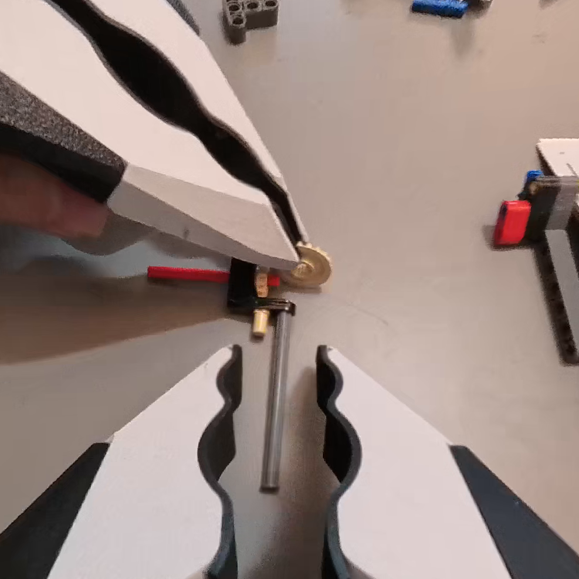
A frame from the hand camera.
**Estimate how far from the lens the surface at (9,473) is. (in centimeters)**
13.8 centimeters.

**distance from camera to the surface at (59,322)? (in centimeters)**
16.6 centimeters.

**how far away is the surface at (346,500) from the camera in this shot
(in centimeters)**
7.5 centimeters.

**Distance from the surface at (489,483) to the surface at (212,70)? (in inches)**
5.2 inches.

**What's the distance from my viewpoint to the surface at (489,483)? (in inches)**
3.1 inches.

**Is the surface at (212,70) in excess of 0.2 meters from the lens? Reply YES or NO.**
NO.

